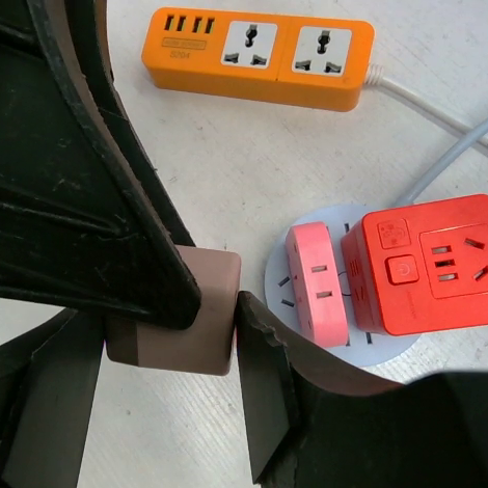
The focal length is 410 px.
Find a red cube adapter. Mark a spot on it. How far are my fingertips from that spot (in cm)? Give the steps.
Where the fingertips would meet: pixel (171, 300), depth ≈ 14.9 cm
Red cube adapter: pixel (429, 265), depth ≈ 18.4 cm
Ahead = object depth - fingertip depth = 18.4 - 14.9 = 3.5 cm
Right of the fingertips ≈ 11.6 cm
Down from the fingertips ≈ -1.2 cm
Straight-line distance = √(ahead² + right² + down²) = √(3.5² + 11.6² + (-1.2)²) = 12.2 cm
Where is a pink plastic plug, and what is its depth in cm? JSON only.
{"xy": [308, 248], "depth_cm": 20.0}
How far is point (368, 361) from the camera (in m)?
0.239
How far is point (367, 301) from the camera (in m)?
0.207
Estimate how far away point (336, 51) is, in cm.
26.6
